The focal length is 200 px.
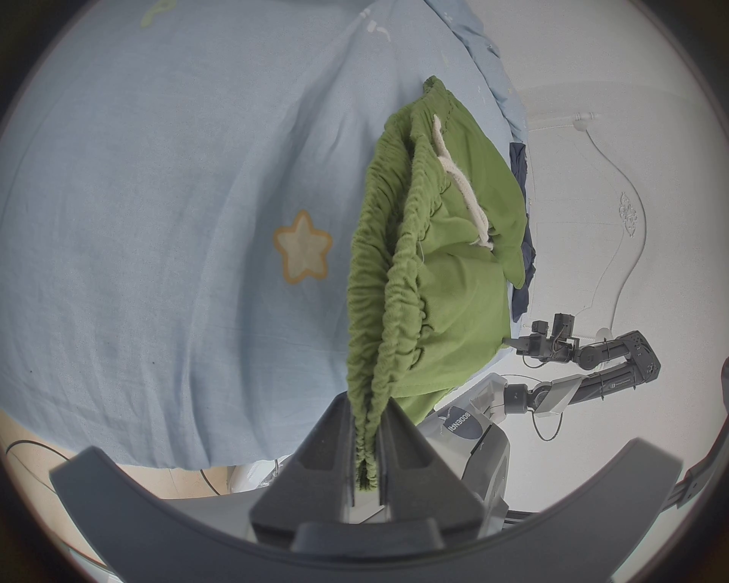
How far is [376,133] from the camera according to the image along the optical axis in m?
0.12

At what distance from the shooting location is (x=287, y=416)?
99 millimetres

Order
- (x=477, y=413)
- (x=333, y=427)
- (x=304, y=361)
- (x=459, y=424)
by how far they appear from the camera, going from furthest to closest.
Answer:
(x=477, y=413) → (x=459, y=424) → (x=304, y=361) → (x=333, y=427)

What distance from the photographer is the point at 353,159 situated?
0.12m

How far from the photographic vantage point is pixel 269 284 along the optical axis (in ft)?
0.30

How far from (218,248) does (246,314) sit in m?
0.03

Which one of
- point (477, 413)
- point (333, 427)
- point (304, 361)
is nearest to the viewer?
point (333, 427)

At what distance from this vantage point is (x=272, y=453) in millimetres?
92

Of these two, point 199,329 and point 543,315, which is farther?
point 543,315

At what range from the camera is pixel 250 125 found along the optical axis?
0.07 metres

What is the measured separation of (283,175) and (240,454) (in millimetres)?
155

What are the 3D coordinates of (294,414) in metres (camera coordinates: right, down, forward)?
(-0.042, 0.073, 0.102)

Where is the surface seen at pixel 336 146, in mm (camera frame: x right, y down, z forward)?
(-17, -91, 106)

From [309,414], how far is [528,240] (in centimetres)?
80.4

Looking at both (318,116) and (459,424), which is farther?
(459,424)

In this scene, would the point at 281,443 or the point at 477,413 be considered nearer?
the point at 281,443

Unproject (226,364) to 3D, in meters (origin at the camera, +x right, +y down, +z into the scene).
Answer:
(-0.065, 0.034, 0.078)

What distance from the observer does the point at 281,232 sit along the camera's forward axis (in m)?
0.09

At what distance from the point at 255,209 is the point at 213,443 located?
0.399 feet

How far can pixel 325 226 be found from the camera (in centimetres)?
10.8

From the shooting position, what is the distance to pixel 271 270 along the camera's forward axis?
91 mm

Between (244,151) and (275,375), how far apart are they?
4.53 inches

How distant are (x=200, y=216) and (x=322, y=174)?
2.71 inches
